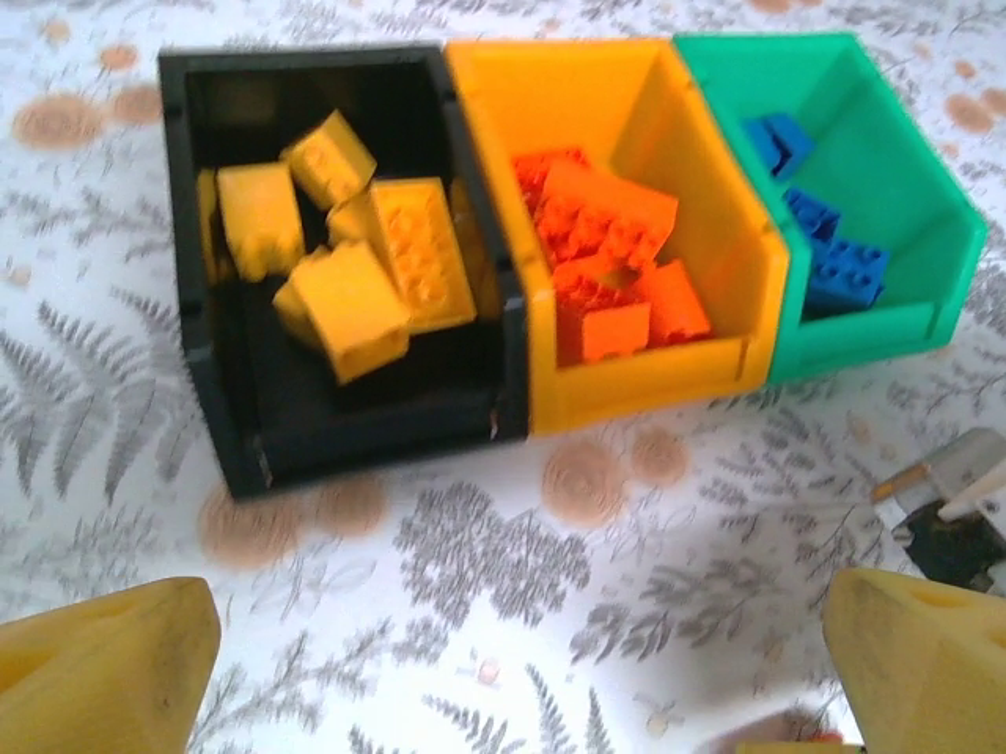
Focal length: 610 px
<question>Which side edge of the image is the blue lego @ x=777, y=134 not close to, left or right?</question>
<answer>Left.</answer>
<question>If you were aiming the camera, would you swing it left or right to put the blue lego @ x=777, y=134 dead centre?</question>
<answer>Right.</answer>
